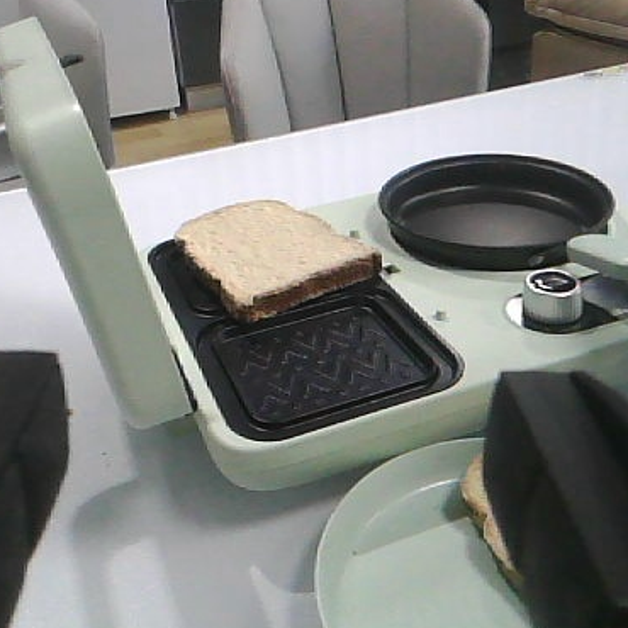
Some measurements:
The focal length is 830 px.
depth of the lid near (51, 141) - 33 centimetres
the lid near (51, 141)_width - 3 centimetres
